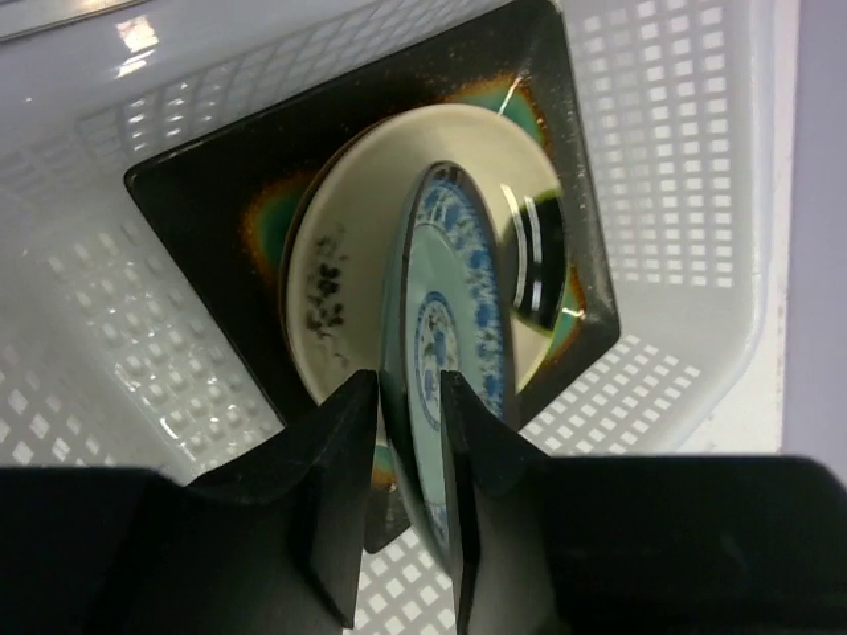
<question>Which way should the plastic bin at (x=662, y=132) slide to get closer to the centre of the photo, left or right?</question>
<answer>Left</answer>
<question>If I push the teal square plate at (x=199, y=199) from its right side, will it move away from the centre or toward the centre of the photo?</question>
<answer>Away from the centre</answer>
